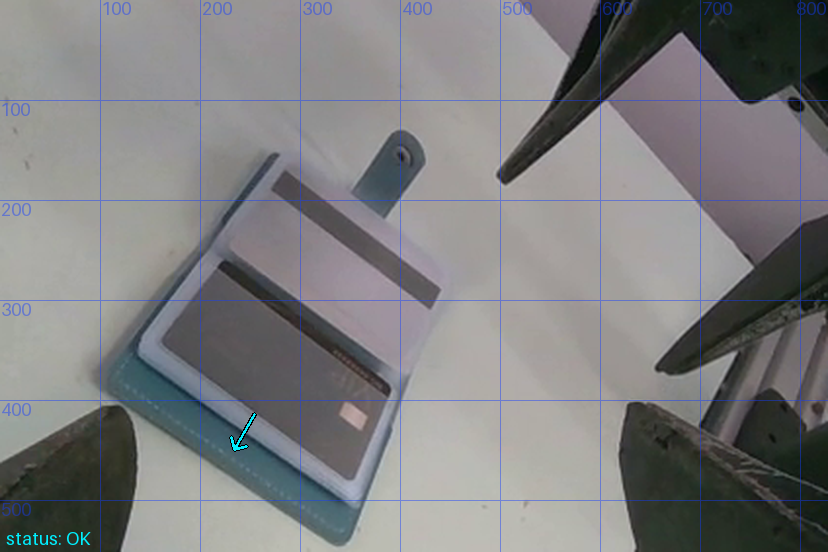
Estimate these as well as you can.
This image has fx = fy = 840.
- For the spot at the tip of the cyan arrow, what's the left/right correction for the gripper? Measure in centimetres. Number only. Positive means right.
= -5.0
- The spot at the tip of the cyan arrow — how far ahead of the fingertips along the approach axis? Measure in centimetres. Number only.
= 7.1
